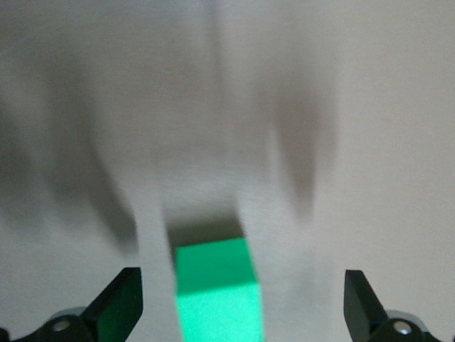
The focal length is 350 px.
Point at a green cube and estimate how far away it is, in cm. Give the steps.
Location: (219, 292)
Endpoints: (177, 304), (260, 291)
Apparent span = √((260 − 177)² + (304 − 291)²) = 84 px
Real span ≈ 3.2 cm
Distance = focal length × real span / apparent span = 350 × 3.2 / 84 = 13.3 cm
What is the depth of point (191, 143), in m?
0.148
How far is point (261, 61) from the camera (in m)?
0.142
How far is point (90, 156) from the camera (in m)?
0.141
